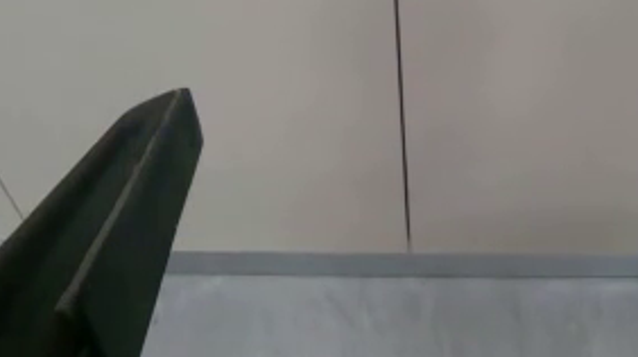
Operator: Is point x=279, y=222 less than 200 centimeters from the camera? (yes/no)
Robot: Yes.
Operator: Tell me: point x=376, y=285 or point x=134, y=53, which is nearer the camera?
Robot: Point x=134, y=53.
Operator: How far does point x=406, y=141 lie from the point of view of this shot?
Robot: ~65.8 centimeters.
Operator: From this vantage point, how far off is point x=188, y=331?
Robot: ~84.7 centimeters.
